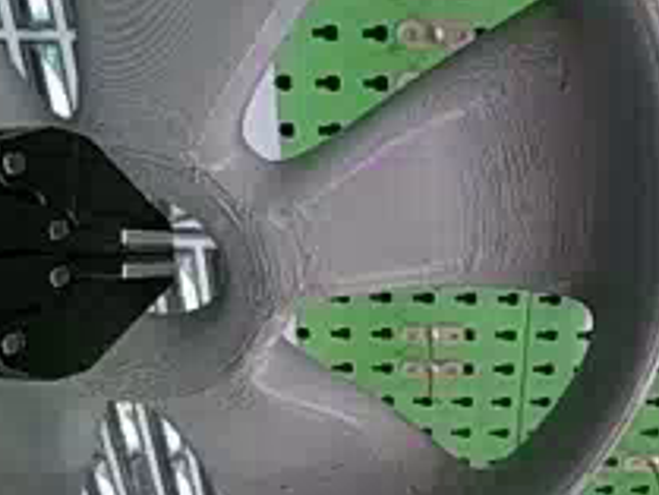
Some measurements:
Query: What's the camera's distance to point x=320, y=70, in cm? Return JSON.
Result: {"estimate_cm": 70.6}
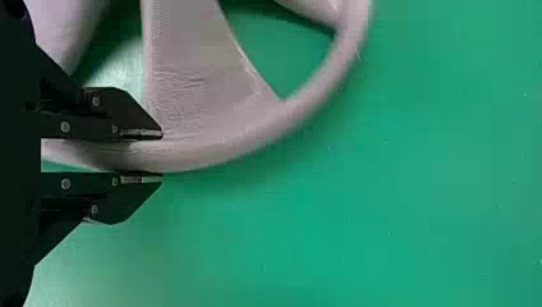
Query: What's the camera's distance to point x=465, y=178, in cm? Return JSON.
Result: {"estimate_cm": 27.2}
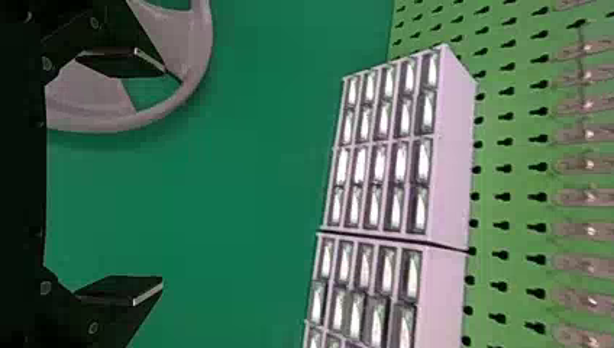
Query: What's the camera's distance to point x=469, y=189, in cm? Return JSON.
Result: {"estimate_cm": 57.4}
